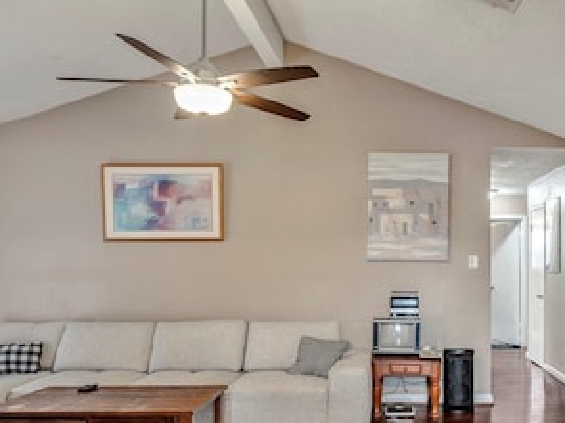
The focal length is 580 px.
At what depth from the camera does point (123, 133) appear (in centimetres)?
578

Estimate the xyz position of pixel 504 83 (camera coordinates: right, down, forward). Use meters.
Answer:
(1.71, -0.99, 4.31)

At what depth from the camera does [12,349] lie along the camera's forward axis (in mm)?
5235

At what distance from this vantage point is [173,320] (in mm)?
5540

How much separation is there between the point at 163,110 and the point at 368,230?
2182mm

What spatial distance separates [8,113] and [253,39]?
2.48 meters

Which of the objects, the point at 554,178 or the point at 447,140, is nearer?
the point at 447,140

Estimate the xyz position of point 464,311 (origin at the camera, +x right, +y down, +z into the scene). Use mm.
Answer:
(1690, 922, 5120)

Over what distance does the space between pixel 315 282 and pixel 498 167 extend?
2.43 meters

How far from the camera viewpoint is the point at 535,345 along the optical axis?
6960 mm

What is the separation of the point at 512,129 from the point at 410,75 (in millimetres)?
1078

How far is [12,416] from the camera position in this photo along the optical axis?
354cm

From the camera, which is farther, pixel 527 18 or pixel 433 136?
pixel 433 136

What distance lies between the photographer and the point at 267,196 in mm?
5486

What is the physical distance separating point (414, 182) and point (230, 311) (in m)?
2.06

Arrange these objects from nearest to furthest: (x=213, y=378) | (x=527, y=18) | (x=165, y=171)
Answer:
(x=527, y=18)
(x=213, y=378)
(x=165, y=171)

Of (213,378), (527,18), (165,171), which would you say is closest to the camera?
(527,18)

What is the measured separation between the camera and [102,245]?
573 centimetres

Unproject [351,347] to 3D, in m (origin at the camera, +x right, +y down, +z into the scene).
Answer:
(0.64, 1.23, 5.16)

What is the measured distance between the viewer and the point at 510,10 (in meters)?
3.26

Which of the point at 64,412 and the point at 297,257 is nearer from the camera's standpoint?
the point at 64,412

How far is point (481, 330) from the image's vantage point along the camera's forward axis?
508 centimetres

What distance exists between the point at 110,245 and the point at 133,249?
21 centimetres
